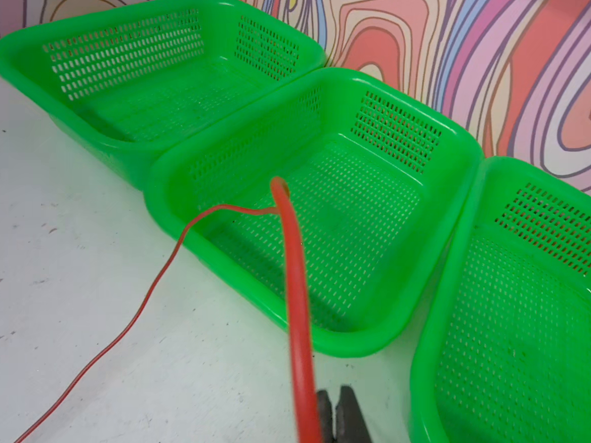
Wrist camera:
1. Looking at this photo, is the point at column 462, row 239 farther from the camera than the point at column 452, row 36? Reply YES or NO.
NO.
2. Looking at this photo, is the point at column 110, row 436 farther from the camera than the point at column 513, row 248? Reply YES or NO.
NO.
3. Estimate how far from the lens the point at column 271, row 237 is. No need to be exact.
That's 41 cm.
